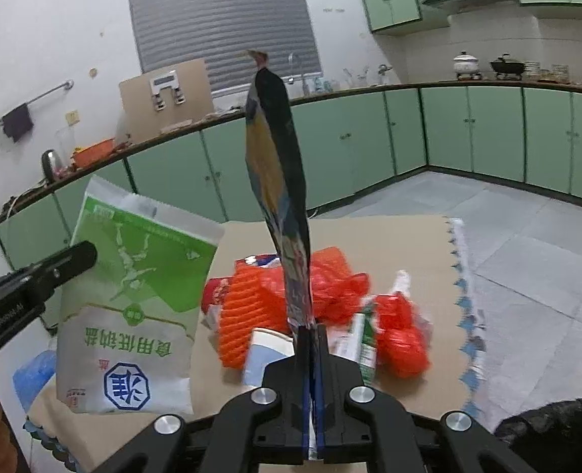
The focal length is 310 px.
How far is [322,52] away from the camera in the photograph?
91.81 inches

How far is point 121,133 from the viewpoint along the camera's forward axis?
1.813 m

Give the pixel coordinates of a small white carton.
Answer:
(267, 355)

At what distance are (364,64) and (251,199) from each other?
1.814 meters

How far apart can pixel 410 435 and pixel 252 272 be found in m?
0.277

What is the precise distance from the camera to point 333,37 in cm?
233.8

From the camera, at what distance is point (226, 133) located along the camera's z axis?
165.7cm

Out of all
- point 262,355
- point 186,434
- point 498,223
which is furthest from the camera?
point 498,223

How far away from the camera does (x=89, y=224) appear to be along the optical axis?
0.172 metres

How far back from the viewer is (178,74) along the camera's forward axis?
162.0 cm

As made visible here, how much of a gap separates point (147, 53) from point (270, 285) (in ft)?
7.181

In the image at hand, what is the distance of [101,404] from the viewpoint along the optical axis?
0.170m

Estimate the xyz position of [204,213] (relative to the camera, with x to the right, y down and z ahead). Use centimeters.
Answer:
(-49.6, -13.4, 172.8)

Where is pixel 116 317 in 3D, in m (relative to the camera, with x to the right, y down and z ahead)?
(-0.121, 0.053, 0.184)

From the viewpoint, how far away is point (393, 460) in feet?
0.172

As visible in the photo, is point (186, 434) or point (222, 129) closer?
point (186, 434)

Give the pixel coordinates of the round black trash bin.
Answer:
(577, 461)

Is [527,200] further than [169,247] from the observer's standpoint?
Yes

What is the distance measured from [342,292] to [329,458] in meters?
0.238
